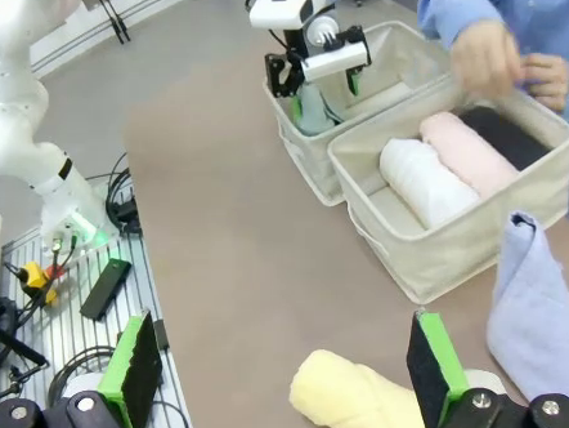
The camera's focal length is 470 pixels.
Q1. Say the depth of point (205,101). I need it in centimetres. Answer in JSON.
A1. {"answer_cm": 107.2}

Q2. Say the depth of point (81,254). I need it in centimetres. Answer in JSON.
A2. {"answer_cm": 105.5}

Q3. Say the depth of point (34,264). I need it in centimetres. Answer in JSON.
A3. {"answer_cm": 99.7}

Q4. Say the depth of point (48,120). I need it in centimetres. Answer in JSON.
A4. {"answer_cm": 328.6}

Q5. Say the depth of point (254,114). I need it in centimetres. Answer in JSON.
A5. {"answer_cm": 97.4}

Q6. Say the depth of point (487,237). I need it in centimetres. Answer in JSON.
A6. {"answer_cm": 54.5}

